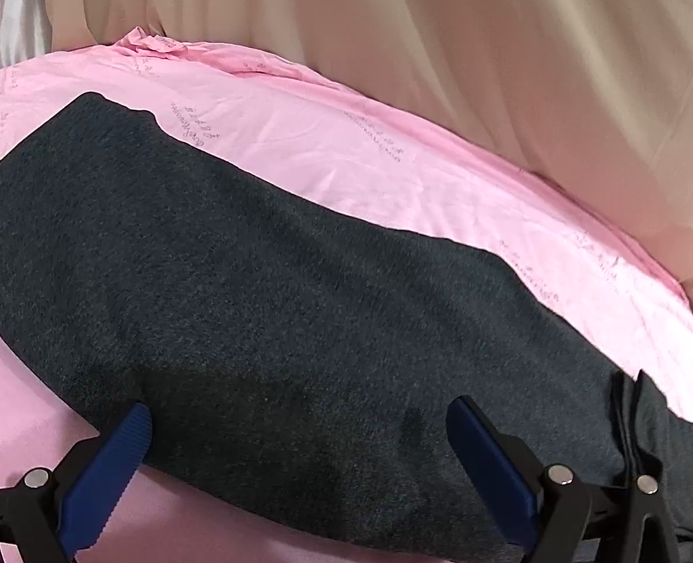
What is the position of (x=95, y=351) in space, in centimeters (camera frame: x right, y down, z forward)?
(-8.7, 2.4, 10.3)

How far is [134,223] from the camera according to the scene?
0.476ft

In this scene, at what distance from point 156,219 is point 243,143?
0.519 ft

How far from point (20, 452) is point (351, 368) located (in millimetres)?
133

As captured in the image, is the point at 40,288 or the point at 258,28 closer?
the point at 40,288

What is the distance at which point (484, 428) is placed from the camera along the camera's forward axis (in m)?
0.092

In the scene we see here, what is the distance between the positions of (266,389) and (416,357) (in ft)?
0.234

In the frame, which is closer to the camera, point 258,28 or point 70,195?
point 70,195

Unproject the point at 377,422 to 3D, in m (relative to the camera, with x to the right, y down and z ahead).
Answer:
(0.013, 0.053, 0.130)

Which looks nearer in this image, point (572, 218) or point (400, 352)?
point (400, 352)

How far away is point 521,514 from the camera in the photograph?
2.48 inches

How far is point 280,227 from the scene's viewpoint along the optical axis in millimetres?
182

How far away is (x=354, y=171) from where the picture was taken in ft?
1.015

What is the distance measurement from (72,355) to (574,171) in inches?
21.37

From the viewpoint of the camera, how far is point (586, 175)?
0.400 m

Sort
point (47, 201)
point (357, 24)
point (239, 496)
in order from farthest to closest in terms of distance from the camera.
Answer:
point (357, 24) → point (47, 201) → point (239, 496)

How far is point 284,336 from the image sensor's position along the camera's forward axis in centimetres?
14.1

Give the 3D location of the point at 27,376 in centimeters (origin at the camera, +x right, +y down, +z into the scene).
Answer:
(-12.0, 3.6, 9.4)

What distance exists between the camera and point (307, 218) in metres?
0.195

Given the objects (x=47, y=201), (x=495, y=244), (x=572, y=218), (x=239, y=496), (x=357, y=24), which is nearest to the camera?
(x=239, y=496)

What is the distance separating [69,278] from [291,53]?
435 millimetres

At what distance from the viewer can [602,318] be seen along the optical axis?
11.87 inches

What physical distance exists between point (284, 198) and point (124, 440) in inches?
6.05
